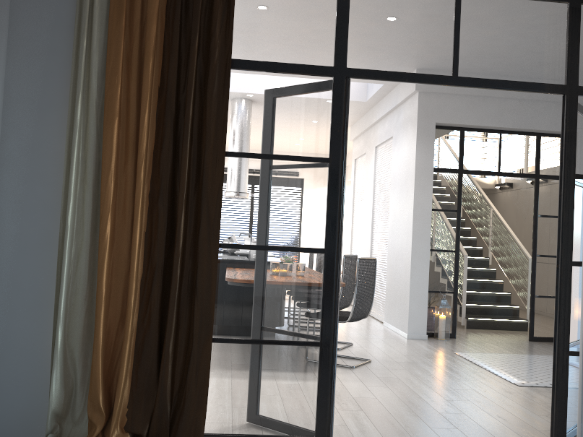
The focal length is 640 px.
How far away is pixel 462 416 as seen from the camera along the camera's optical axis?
442cm

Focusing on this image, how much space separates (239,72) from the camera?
3.60 meters

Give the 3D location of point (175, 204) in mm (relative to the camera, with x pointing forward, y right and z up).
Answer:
(3258, -592, 70)

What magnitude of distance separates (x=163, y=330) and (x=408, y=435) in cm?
169

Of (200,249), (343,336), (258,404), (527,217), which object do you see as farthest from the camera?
(527,217)

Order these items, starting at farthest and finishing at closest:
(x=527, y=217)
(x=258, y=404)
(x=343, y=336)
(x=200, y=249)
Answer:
1. (x=527, y=217)
2. (x=343, y=336)
3. (x=258, y=404)
4. (x=200, y=249)

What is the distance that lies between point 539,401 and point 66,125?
13.1ft

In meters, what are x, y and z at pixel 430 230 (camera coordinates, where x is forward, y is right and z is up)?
(7.97, 1.73, -0.14)

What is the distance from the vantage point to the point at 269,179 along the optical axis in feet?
11.8

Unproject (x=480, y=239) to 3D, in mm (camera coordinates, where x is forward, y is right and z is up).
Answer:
(14790, 4371, -483)

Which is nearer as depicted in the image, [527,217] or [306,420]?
[306,420]

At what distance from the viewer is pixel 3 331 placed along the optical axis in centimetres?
323

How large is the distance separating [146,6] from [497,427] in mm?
3352

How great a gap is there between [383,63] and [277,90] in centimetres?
64

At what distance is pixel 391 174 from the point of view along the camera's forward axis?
9.12 m

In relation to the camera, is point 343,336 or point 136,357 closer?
point 136,357

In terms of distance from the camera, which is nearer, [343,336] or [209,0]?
[209,0]

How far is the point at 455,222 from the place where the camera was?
323 inches

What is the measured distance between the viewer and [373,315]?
9886 millimetres

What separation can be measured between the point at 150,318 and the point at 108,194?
2.13 ft

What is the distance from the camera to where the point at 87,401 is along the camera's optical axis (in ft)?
10.5

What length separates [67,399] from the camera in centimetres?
319

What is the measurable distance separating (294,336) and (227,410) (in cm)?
55
